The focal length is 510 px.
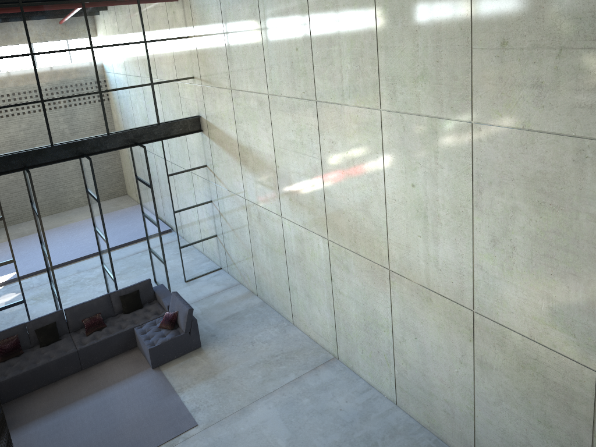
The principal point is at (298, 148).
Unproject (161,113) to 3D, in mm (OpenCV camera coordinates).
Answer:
(-2971, -764, 11116)

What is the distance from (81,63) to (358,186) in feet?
20.4

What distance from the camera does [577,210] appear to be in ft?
15.4

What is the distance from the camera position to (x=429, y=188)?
243 inches

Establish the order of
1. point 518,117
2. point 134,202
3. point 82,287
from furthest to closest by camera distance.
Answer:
point 134,202, point 82,287, point 518,117

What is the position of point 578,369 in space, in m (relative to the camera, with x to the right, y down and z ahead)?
(2.77, 2.18, 5.05)

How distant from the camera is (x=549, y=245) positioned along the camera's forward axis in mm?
5015

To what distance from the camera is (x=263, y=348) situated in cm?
938

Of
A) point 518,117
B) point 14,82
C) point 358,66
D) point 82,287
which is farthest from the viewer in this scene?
point 82,287

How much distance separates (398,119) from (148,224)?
735 centimetres

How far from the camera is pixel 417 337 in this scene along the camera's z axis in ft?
22.9

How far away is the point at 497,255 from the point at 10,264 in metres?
8.94

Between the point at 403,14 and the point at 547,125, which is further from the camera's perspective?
the point at 403,14

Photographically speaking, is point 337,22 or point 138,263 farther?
point 138,263

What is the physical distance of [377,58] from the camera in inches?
253

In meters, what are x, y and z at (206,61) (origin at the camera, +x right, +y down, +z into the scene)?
(-1.90, -1.81, 10.64)

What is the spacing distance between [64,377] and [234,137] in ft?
17.4

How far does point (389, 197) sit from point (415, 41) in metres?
2.13

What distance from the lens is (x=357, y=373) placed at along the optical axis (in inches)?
333

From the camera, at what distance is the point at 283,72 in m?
8.31

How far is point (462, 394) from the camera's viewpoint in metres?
6.49

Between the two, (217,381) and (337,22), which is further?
(217,381)

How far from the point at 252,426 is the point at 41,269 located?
8301mm
